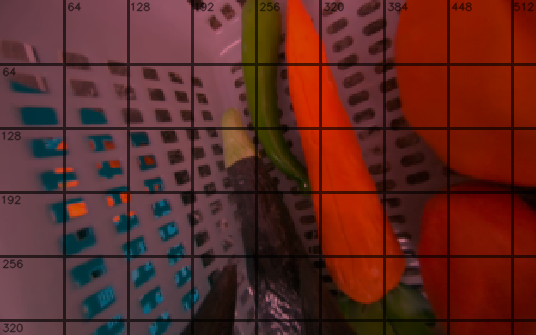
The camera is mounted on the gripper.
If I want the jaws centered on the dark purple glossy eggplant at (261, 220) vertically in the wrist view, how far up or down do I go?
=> up 2.0 cm
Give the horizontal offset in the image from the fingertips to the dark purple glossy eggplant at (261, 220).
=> left 0.2 cm
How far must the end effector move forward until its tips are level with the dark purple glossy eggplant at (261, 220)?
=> 1.3 cm
